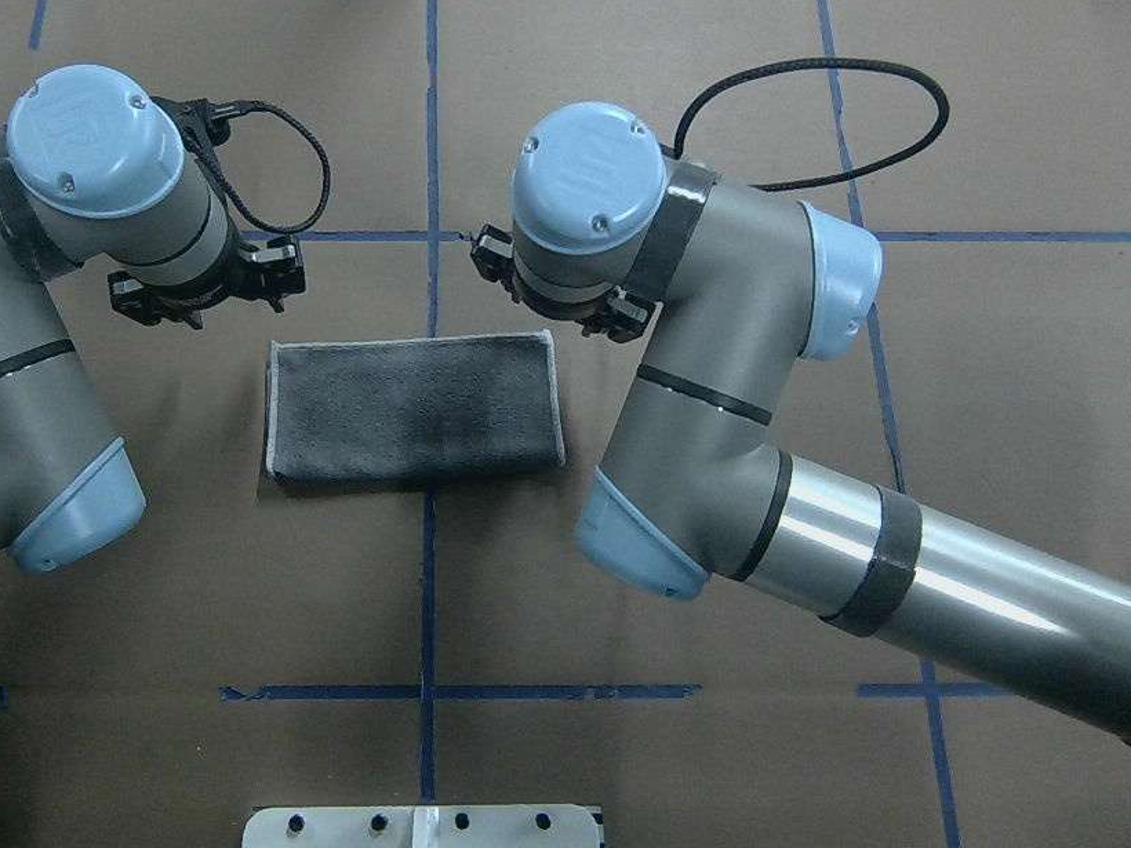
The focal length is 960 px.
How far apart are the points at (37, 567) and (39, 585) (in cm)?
30.8
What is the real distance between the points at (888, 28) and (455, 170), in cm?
47.1
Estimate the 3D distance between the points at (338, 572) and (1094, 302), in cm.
72.2
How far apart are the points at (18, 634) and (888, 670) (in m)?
0.690
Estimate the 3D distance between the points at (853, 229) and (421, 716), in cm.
48.8
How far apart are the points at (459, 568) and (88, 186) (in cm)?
44.8
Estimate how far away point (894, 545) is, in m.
0.480
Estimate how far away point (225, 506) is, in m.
0.807
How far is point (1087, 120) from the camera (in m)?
0.944
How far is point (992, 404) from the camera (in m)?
0.846
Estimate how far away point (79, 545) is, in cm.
50.5
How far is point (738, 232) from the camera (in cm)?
49.0
